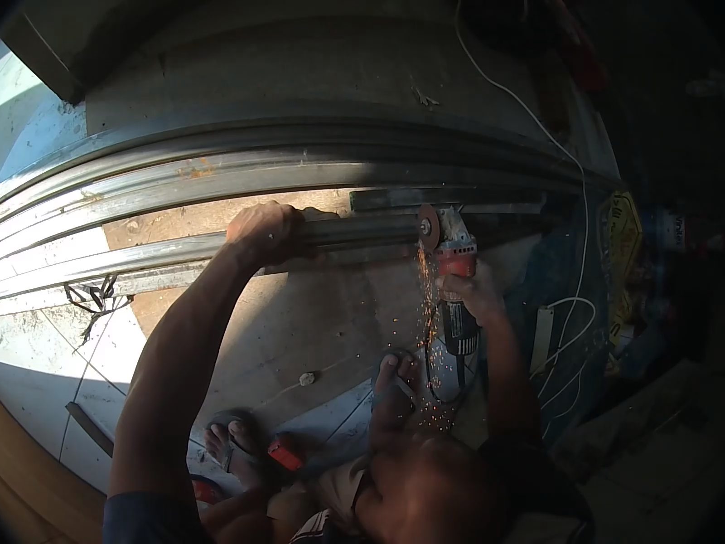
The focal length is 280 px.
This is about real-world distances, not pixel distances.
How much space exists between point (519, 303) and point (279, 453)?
0.671 m

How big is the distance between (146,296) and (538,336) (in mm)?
1013

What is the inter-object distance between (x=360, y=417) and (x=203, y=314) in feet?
1.474

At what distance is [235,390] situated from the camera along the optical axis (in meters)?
0.428

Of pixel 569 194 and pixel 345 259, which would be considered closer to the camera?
pixel 345 259

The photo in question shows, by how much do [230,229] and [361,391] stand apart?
1.357 feet

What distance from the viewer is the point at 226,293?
264 millimetres

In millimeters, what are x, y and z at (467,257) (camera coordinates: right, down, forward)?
(166, -23, 420)

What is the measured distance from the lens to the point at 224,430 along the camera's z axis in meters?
0.394

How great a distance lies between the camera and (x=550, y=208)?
748 millimetres

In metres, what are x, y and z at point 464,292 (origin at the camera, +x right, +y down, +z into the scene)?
(0.153, 0.031, 0.397)

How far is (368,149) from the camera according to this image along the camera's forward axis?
46.1 cm

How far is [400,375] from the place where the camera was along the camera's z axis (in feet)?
1.769

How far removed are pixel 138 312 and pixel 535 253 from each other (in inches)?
37.14

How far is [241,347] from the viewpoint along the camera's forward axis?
42.9 centimetres

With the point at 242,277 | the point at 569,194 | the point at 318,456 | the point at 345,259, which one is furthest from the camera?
the point at 569,194

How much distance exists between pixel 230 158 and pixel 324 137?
15.9 cm

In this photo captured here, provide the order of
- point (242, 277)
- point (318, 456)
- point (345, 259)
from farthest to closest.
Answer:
point (318, 456) > point (345, 259) > point (242, 277)

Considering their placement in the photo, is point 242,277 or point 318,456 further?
point 318,456

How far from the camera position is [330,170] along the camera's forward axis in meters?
0.430

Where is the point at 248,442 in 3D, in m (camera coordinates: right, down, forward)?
(-0.203, 0.309, 0.404)

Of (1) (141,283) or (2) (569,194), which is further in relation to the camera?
(2) (569,194)

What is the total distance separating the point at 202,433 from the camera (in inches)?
15.98
